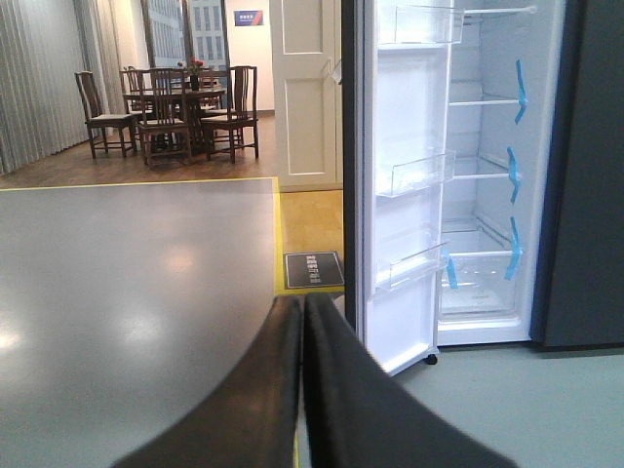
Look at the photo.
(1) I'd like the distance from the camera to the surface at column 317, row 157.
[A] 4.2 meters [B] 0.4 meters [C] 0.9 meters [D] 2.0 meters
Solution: A
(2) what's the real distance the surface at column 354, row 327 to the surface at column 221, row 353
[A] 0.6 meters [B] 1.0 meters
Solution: A
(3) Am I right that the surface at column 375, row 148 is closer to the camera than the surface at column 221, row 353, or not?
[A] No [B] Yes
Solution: B
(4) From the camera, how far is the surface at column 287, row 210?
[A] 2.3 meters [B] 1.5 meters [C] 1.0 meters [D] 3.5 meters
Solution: D
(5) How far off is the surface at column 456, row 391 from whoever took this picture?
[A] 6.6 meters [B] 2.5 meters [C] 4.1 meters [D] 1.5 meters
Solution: D
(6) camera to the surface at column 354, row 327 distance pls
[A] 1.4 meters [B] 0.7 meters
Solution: A
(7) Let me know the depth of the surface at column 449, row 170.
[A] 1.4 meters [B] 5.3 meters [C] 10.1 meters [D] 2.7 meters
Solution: A
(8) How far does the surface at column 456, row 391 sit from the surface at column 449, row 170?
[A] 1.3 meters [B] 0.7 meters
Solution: B
